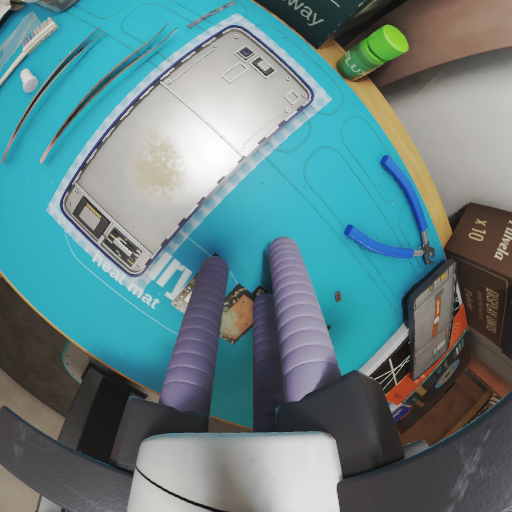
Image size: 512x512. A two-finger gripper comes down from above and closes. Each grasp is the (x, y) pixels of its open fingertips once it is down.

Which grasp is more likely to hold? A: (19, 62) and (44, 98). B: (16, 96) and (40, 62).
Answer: B

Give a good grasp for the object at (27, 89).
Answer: [[16, 99], [43, 62]]

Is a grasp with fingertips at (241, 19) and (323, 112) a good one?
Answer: No

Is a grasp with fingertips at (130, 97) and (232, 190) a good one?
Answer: Yes

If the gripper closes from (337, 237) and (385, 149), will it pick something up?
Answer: No

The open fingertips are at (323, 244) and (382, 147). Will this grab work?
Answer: No

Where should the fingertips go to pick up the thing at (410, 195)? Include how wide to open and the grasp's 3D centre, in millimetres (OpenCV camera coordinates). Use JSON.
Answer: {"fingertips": [[383, 269], [422, 191]], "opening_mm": 80, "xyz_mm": [127, -23, 165]}

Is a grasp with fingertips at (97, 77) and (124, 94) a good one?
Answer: Yes

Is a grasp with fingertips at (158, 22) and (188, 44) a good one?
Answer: No

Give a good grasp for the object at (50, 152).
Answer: [[90, 81], [114, 105]]

